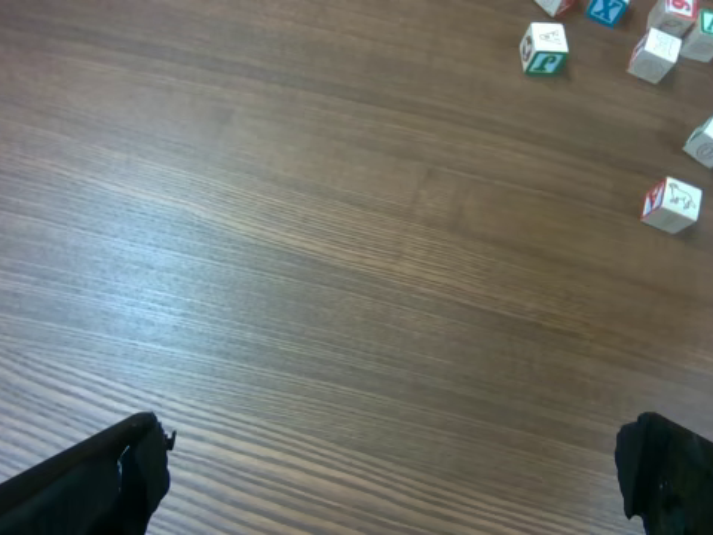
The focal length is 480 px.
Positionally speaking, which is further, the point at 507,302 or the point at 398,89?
the point at 398,89

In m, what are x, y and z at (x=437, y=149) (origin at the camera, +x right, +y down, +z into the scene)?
(0.068, -0.099, 0.398)

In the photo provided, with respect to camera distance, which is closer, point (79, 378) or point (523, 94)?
point (79, 378)

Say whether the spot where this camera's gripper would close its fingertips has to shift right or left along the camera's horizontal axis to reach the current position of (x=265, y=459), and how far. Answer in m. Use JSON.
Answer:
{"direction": "left", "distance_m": 0.067}

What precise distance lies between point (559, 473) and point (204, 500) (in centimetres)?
23.5

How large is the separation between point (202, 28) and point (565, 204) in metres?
0.35

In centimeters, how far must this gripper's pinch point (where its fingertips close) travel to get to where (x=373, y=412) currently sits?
24.3

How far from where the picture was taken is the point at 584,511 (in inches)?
12.23

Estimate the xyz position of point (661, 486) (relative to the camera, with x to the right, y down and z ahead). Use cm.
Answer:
(5.4, 3.9, 8.0)

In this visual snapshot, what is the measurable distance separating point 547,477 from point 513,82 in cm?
32.8

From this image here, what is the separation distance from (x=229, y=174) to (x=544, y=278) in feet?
0.85

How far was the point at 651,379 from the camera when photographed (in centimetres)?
33.9

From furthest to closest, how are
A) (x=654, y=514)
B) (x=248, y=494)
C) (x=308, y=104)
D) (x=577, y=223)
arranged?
(x=308, y=104) → (x=577, y=223) → (x=248, y=494) → (x=654, y=514)

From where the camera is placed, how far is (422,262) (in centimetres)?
36.6

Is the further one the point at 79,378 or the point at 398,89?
the point at 398,89

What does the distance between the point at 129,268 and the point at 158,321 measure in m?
0.05

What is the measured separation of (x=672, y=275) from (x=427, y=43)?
0.29 metres

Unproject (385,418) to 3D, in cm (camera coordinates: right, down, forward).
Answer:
(2.0, 10.3, 32.9)

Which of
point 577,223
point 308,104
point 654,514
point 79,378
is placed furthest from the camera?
point 308,104

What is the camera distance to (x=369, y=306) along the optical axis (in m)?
0.35

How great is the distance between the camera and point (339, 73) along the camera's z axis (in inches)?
16.52

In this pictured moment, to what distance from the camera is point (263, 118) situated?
0.40 meters

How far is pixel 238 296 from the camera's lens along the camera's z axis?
35.3 centimetres

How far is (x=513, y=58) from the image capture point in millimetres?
431

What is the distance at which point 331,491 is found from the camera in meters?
0.31

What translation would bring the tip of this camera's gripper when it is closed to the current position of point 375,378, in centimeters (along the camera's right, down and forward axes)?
(0.6, 4.3, 24.2)

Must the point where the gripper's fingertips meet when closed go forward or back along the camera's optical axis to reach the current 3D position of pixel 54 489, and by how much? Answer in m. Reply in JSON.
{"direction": "back", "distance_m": 0.025}
